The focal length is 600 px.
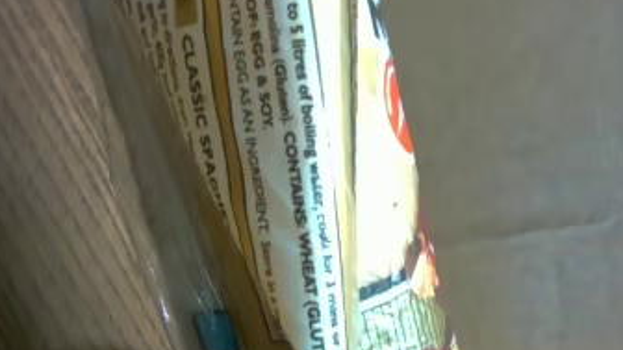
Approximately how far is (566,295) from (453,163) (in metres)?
0.065

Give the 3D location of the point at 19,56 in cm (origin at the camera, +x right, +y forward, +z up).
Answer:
(-8.9, 19.0, 3.6)

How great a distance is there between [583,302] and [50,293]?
0.598 feet

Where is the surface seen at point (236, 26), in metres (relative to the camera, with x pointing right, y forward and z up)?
(-0.009, 0.078, 0.019)

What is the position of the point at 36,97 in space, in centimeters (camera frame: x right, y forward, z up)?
(-8.5, 19.2, 2.4)

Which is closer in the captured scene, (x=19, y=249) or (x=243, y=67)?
(x=243, y=67)

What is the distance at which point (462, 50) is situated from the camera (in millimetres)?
206

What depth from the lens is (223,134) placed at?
0.268 ft

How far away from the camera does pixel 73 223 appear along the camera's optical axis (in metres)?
0.194

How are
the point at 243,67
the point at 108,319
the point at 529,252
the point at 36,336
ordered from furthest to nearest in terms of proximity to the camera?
the point at 529,252
the point at 108,319
the point at 36,336
the point at 243,67

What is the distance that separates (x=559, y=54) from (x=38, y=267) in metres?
0.176

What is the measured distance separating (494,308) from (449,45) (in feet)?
0.335

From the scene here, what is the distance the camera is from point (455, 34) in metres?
0.206

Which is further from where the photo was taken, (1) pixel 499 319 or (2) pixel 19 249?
(1) pixel 499 319

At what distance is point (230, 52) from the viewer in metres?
0.079

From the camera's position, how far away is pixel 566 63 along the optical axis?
0.196 m

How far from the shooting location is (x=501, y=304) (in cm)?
22.8

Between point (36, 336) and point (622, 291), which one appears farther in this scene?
point (622, 291)

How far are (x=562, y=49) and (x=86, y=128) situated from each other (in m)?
0.161

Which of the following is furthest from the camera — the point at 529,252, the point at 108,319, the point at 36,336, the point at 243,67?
the point at 529,252

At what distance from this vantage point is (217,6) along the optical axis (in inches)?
3.09

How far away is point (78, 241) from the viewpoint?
0.194 metres

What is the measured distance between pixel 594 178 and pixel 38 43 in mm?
190
